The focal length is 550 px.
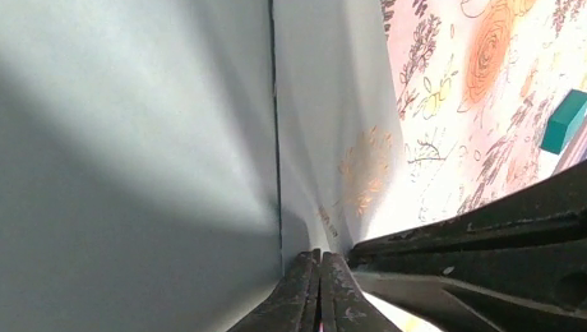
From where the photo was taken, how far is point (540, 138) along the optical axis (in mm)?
356

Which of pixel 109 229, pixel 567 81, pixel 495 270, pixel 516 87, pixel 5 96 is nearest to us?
pixel 5 96

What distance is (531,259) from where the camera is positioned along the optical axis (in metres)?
0.12

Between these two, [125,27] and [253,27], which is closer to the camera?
[125,27]

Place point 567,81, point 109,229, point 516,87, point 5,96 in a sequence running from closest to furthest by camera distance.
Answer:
point 5,96 → point 109,229 → point 516,87 → point 567,81

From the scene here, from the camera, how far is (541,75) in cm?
29.5

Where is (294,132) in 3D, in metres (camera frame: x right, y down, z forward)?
(0.000, -0.007, 0.121)

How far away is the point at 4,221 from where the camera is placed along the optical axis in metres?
0.07

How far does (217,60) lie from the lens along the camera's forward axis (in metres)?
0.10

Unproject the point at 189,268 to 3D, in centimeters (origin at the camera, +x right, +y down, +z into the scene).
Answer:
(-2.1, 2.1, 11.0)

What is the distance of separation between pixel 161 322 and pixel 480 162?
0.19 m

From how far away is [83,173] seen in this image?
8.2 cm

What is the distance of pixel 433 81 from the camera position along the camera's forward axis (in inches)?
7.04

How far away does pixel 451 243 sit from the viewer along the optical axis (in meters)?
0.14

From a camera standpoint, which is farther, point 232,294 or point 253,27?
point 232,294

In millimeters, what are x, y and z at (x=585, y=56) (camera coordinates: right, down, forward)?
(203, -76, 372)

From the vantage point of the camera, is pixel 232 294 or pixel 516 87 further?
pixel 516 87

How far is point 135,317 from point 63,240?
2.6 cm

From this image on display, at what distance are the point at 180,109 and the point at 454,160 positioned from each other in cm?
16.0

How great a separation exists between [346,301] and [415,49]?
88 mm

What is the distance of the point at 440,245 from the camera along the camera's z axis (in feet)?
0.46

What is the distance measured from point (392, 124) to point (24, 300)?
11.0 centimetres
